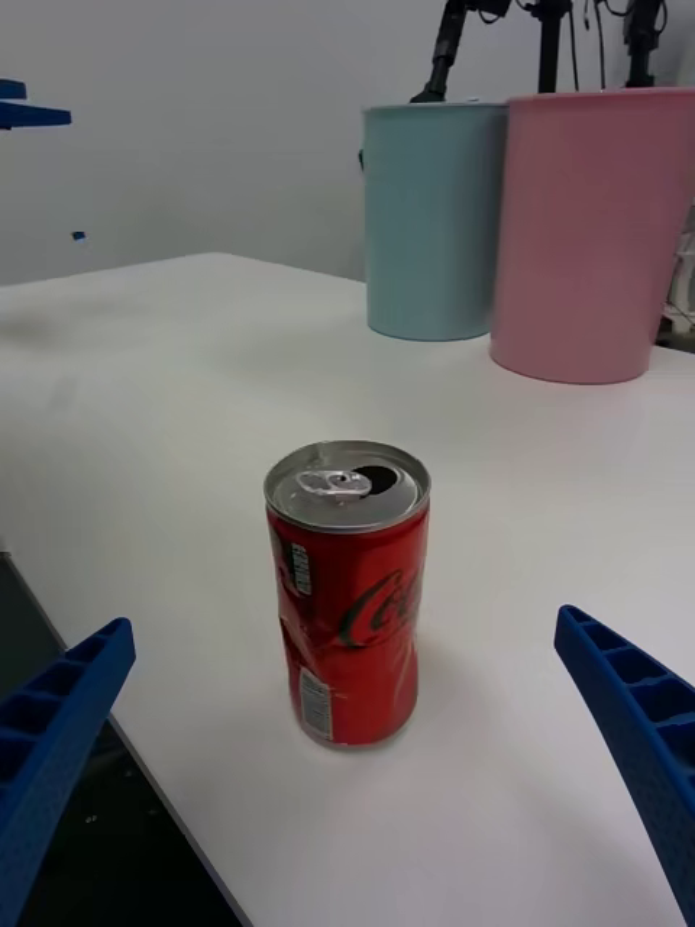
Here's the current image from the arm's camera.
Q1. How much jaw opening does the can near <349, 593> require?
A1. 4.7 centimeters, roughly.

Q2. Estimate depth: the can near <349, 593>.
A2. It's roughly 16.9 centimeters from the lens.

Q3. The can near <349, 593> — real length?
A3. 11.2 centimeters, roughly.

